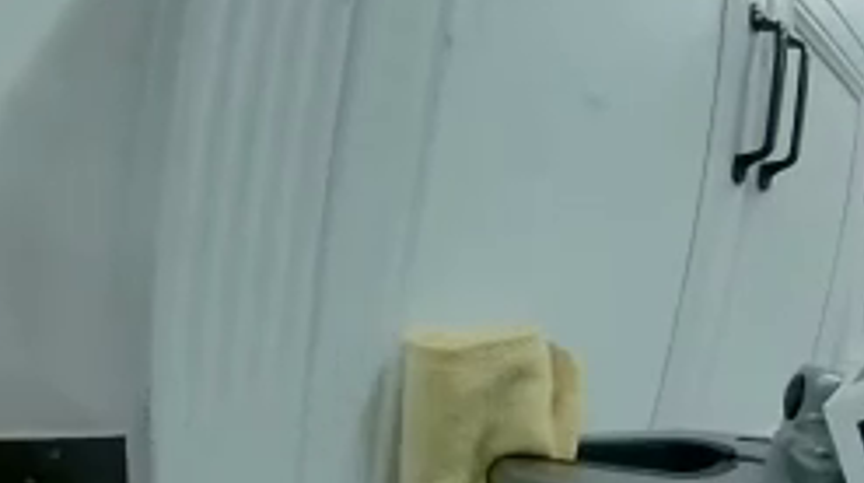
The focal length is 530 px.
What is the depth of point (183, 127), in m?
0.144
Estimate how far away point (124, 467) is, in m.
0.582
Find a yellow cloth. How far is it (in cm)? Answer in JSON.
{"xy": [484, 393], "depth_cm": 19.5}
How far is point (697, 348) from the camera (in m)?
0.340
